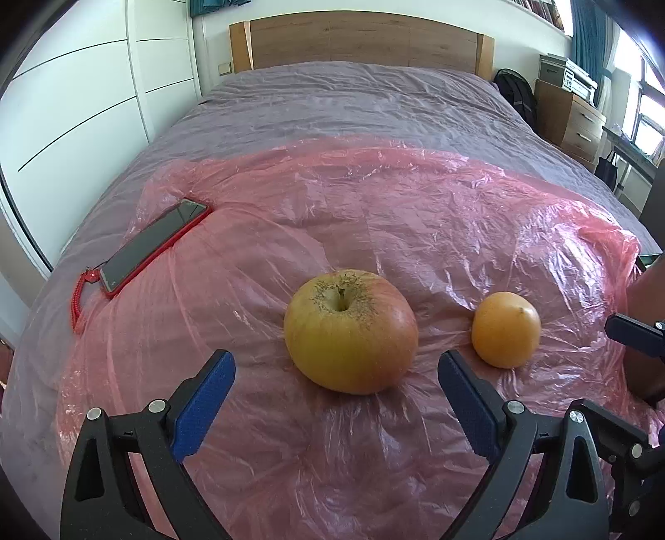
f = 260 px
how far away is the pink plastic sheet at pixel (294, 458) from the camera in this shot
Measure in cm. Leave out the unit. 10.9
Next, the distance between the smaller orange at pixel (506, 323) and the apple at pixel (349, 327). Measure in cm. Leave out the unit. 9.9
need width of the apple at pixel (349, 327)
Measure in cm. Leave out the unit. 6.8
